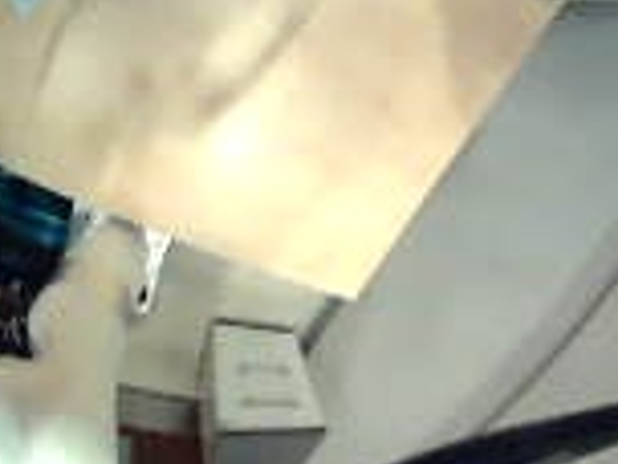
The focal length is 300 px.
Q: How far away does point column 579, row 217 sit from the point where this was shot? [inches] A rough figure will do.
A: 21
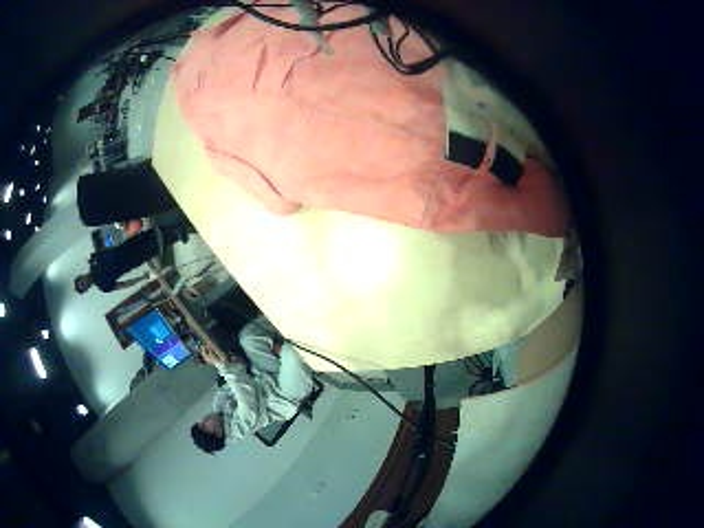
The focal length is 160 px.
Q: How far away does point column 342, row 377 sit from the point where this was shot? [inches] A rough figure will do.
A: 71
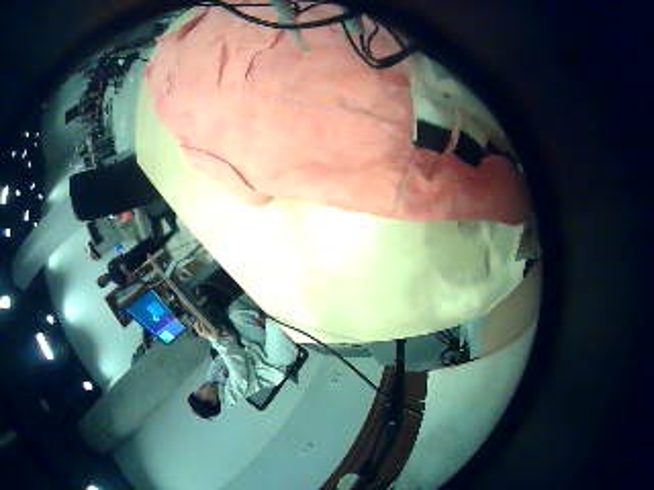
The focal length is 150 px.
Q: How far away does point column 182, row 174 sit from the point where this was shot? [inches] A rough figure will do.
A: 10
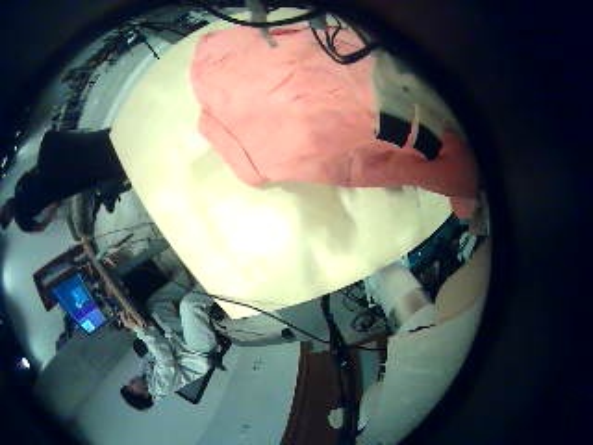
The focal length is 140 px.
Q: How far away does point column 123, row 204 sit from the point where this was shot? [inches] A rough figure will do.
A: 62
